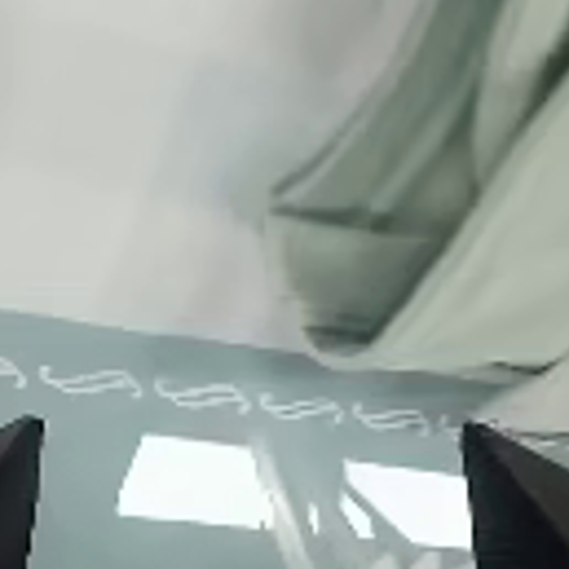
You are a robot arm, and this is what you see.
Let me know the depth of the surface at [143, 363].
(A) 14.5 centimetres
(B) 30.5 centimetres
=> (B) 30.5 centimetres
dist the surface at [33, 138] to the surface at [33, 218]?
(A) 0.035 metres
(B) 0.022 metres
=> (B) 0.022 metres
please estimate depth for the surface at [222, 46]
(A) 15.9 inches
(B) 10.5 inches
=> (B) 10.5 inches
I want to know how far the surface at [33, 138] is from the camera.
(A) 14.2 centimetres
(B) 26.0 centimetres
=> (B) 26.0 centimetres
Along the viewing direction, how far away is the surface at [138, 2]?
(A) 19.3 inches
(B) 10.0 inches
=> (B) 10.0 inches
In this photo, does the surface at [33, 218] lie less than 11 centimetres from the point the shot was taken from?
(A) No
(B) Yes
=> (A) No
